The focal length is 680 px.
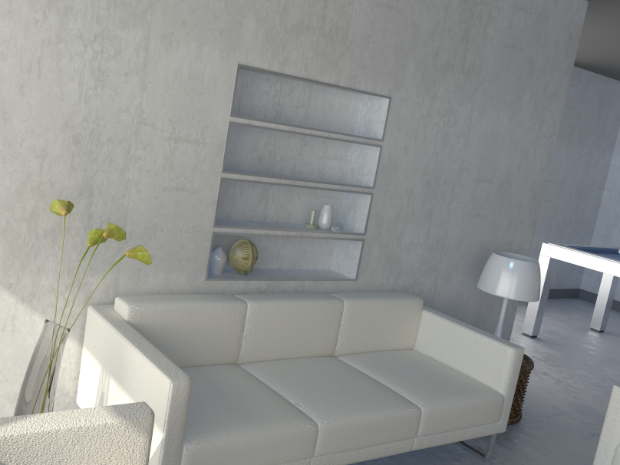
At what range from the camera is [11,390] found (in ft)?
8.82

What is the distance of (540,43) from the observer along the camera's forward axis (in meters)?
4.16

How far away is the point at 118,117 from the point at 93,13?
40 cm

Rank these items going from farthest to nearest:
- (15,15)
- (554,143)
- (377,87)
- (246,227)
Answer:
(554,143) → (377,87) → (246,227) → (15,15)

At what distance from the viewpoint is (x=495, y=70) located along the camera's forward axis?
397 cm

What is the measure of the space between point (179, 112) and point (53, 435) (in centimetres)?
153

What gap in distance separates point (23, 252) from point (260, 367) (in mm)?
1121

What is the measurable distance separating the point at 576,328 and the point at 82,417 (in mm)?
5760

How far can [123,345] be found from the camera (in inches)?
96.8

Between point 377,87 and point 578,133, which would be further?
point 578,133

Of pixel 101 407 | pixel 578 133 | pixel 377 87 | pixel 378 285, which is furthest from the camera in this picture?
pixel 578 133

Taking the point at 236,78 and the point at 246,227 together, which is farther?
the point at 246,227

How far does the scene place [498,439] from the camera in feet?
12.0

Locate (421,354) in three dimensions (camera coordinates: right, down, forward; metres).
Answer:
(0.59, 0.65, 3.63)

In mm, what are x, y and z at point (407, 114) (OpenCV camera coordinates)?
(517, -625, 3643)

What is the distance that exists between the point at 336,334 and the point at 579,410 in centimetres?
193

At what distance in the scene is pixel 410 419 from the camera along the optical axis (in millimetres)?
2888

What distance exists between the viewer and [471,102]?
12.9 ft

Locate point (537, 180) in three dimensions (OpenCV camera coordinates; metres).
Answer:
(1.46, -0.33, 4.45)

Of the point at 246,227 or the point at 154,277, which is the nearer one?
the point at 154,277

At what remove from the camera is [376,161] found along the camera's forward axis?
3.60m

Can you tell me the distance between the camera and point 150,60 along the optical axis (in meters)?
2.73

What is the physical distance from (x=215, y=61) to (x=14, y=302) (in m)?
1.29
